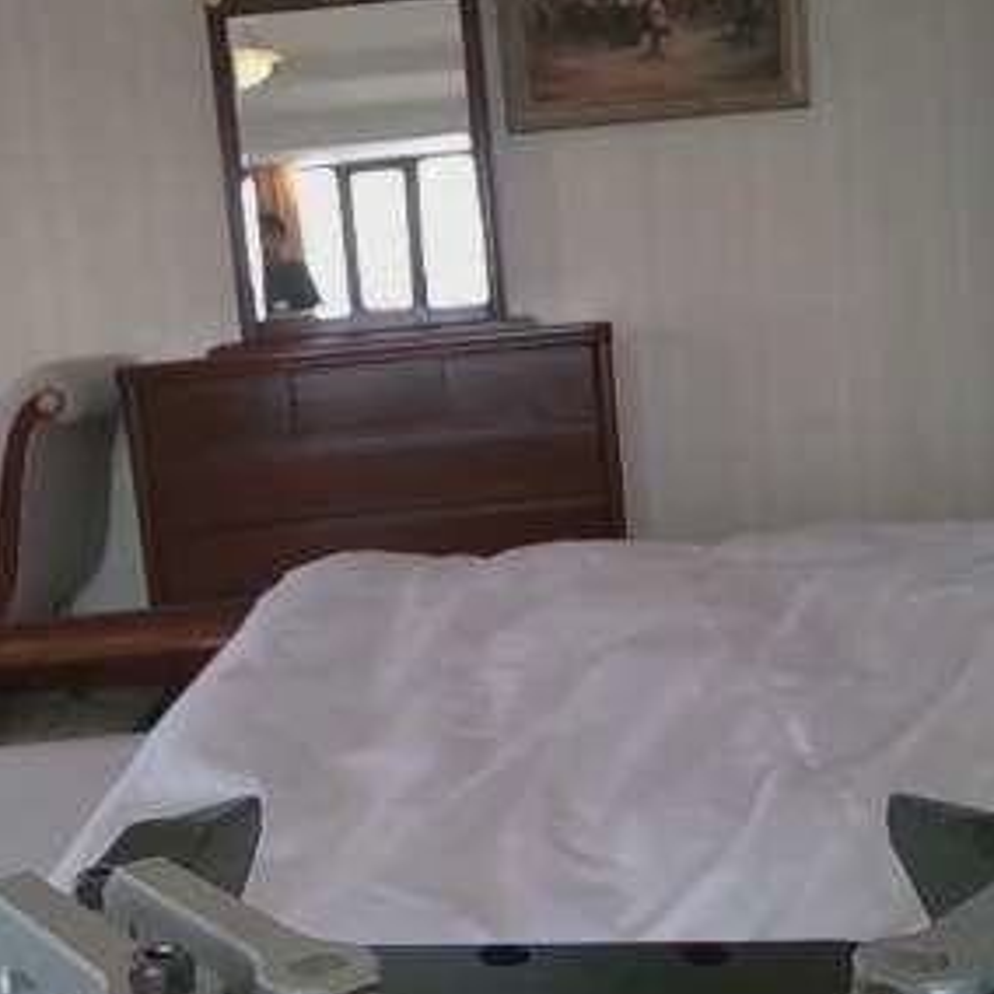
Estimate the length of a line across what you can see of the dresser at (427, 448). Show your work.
Real size ≈ 114.6 cm
Edge pixels: (134, 481), (614, 428)
Apparent size = √((614 − 134)² + (481 − 428)²) = 483 px
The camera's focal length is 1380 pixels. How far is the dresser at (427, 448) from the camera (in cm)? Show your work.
Depth = focal length × real size ÷ apparent size = 1380 × 114.6 ÷ 483 = 327.4 cm
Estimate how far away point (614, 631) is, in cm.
128.2
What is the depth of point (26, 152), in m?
3.612
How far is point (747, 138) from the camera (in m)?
3.663
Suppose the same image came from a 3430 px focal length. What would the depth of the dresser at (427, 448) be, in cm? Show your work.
Depth = focal length × real size ÷ apparent size = 3430 × 114.6 ÷ 483 = 813.8 cm
